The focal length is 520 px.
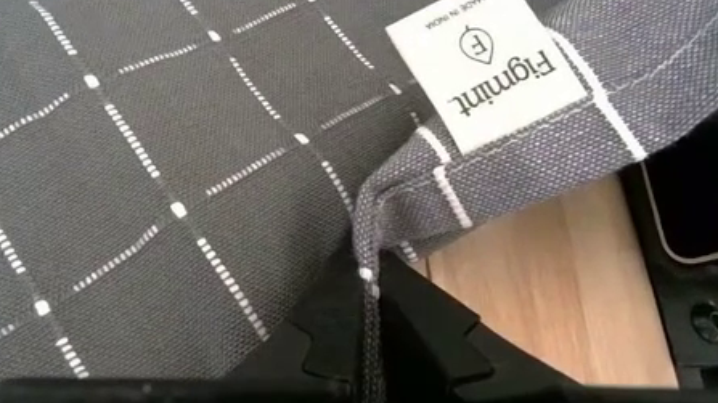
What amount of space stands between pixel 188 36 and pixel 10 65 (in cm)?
4.6

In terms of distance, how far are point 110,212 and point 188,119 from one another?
31mm

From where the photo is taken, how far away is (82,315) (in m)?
0.109

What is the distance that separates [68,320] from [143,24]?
0.081 m

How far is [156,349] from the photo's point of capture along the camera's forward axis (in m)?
0.110

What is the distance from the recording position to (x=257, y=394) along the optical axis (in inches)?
1.37

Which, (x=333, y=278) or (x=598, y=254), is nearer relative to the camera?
(x=333, y=278)

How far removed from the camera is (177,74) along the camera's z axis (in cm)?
13.4

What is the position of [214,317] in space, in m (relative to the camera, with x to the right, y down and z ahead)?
(-0.033, 0.026, 0.115)

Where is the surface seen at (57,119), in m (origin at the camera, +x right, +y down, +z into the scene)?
(-0.076, -0.021, 0.122)

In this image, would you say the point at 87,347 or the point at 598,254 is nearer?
the point at 87,347

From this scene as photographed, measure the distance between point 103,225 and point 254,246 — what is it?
0.036 meters

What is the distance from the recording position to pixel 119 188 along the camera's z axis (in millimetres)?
121

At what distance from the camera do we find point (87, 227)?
116mm

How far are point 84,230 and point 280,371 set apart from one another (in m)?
0.080

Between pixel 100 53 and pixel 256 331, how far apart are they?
0.275 ft

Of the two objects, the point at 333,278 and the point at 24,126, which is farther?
the point at 24,126

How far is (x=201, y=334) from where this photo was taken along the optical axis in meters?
0.113

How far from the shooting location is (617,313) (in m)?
0.142

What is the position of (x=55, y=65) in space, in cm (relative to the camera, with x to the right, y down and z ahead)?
(-7.9, -3.6, 12.6)

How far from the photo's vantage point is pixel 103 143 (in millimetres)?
123
